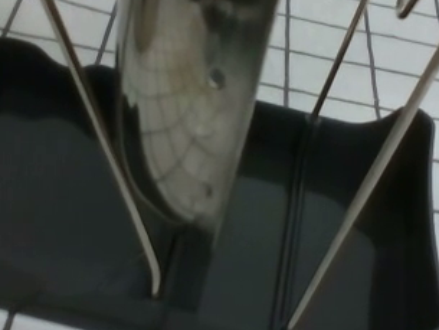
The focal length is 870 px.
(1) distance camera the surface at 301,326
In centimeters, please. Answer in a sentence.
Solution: From the lens, the surface at 301,326 is about 33.6 centimeters away.
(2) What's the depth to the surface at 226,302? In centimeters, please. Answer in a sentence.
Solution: The surface at 226,302 appears at a camera distance of 33.9 centimeters.
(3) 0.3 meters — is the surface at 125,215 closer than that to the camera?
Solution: nope
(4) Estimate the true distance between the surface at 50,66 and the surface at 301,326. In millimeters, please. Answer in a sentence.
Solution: Measured in 3D, the distance from the surface at 50,66 to the surface at 301,326 is 175 millimeters.
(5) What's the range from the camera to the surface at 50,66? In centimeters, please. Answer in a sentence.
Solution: In camera coordinates, the surface at 50,66 has a depth of 41.6 centimeters.
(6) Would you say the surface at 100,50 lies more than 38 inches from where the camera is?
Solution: nope
